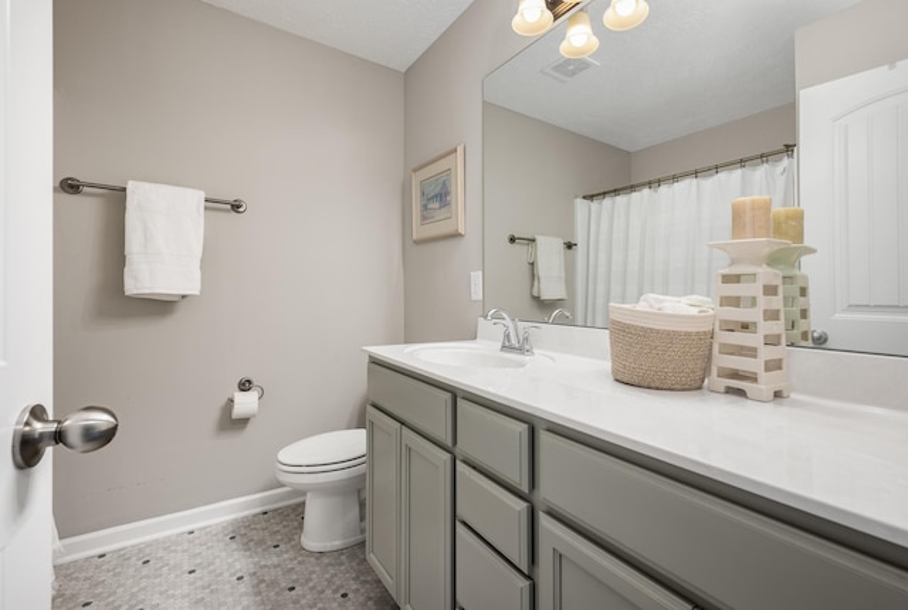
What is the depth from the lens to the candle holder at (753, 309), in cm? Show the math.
Edge pixels: (753, 238), (753, 400)
Physical size parallel to the image plane ≈ 33.5 cm
Size in pixels = 400 - 238 = 162 px
Focal length ≈ 400 px
Depth = focal length * physical size / size in pixels = 400 * 33.5 / 162 = 82.7 cm
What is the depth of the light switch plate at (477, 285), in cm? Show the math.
Edge pixels: (475, 270), (476, 301)
Physical size parallel to the image plane ≈ 14.2 cm
Size in pixels = sqrt((476 - 475)^2 + (301 - 270)^2) = 31 px
Depth = focal length * physical size / size in pixels = 400 * 14.2 / 31 = 183.2 cm
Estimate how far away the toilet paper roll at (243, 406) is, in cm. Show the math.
Edge pixels: (245, 391), (245, 419)
Physical size parallel to the image plane ≈ 13.1 cm
Size in pixels = 419 - 391 = 28 px
Depth = focal length * physical size / size in pixels = 400 * 13.1 / 28 = 187.1 cm
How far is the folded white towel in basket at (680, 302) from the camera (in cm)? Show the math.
Edge pixels: (637, 302), (714, 306)
Physical size parallel to the image plane ≈ 18.0 cm
Size in pixels = sqrt((714 - 637)^2 + (306 - 302)^2) = 77 px
Depth = focal length * physical size / size in pixels = 400 * 18.0 / 77 = 93.5 cm
